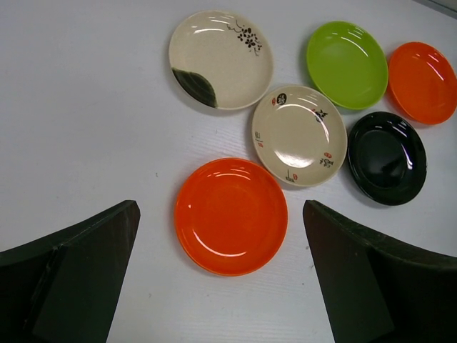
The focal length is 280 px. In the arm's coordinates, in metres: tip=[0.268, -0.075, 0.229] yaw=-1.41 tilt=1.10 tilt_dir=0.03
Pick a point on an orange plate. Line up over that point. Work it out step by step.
Orange plate: pixel (230, 210)
Spot straight below the gripper: (184, 220)
Error right in the image: about 0.060 m
Error up in the image: about 0.013 m
Image right, in the arm's axes = (cos(yaw), sin(yaw)) = (cos(-1.41), sin(-1.41)) = (0.160, -0.987)
Image up, in the arm's axes = (-sin(yaw), cos(yaw)) = (0.987, 0.160)
Move = error right * image right + error up * image up = 0.060 * (0.160, -0.987) + 0.013 * (0.987, 0.160) = (0.022, -0.057) m
New position = tip + move = (0.268, -0.075) + (0.022, -0.057) = (0.290, -0.132) m
Distance to move = sqrt(0.022^2 + (-0.057)^2) = 0.061 m
Already lined up (within 0.02 m)? 0.061 >= 0.02, so no
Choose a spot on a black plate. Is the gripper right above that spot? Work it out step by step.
Black plate: pixel (386, 151)
Spot straight below the gripper: (184, 220)
Error right in the image: about 0.319 m
Error up in the image: about 0.110 m
Image right, in the arm's axes = (cos(yaw), sin(yaw)) = (cos(-1.41), sin(-1.41)) = (0.160, -0.987)
Image up, in the arm's axes = (-sin(yaw), cos(yaw)) = (0.987, 0.160)
Move = error right * image right + error up * image up = 0.319 * (0.160, -0.987) + 0.110 * (0.987, 0.160) = (0.160, -0.297) m
New position = tip + move = (0.268, -0.075) + (0.160, -0.297) = (0.428, -0.372) m
Distance to move = sqrt(0.160^2 + (-0.297)^2) = 0.337 m
Lined up (within 0.02 m)? 0.337 >= 0.02, so no
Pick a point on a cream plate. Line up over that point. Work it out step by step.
Cream plate: pixel (221, 57)
Spot straight below the gripper: (184, 220)
Error right in the image: about 0.046 m
Error up in the image: about 0.233 m
Image right, in the arm's axes = (cos(yaw), sin(yaw)) = (cos(-1.41), sin(-1.41)) = (0.160, -0.987)
Image up, in the arm's axes = (-sin(yaw), cos(yaw)) = (0.987, 0.160)
Move = error right * image right + error up * image up = 0.046 * (0.160, -0.987) + 0.233 * (0.987, 0.160) = (0.237, -0.008) m
New position = tip + move = (0.268, -0.075) + (0.237, -0.008) = (0.505, -0.083) m
Distance to move = sqrt(0.237^2 + (-0.008)^2) = 0.237 m
Already lined up (within 0.02 m)? 0.237 >= 0.02, so no
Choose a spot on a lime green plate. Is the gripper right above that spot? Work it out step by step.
Lime green plate: pixel (346, 62)
Spot straight below the gripper: (184, 220)
Error right in the image: about 0.255 m
Error up in the image: about 0.255 m
Image right, in the arm's axes = (cos(yaw), sin(yaw)) = (cos(-1.41), sin(-1.41)) = (0.160, -0.987)
Image up, in the arm's axes = (-sin(yaw), cos(yaw)) = (0.987, 0.160)
Move = error right * image right + error up * image up = 0.255 * (0.160, -0.987) + 0.255 * (0.987, 0.160) = (0.292, -0.211) m
New position = tip + move = (0.268, -0.075) + (0.292, -0.211) = (0.560, -0.286) m
Distance to move = sqrt(0.292^2 + (-0.211)^2) = 0.360 m
Lined up (within 0.02 m)? 0.360 >= 0.02, so no
